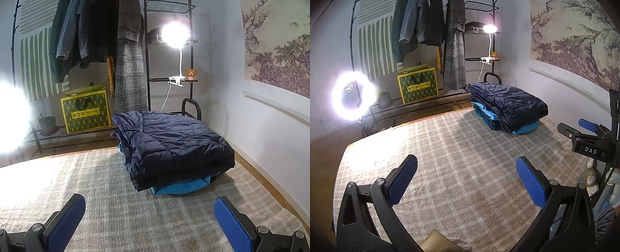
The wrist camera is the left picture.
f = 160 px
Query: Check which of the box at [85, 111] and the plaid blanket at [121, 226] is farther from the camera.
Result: The box
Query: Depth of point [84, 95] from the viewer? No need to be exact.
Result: 951 millimeters
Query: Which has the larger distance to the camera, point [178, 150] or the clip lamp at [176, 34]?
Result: The clip lamp at [176, 34]
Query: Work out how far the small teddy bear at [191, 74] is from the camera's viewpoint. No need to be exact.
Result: 1110 millimeters
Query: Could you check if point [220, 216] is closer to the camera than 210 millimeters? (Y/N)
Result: Y
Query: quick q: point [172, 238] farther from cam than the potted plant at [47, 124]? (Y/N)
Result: N
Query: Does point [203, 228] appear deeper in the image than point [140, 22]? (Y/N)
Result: N
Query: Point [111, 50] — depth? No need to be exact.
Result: 820 millimeters
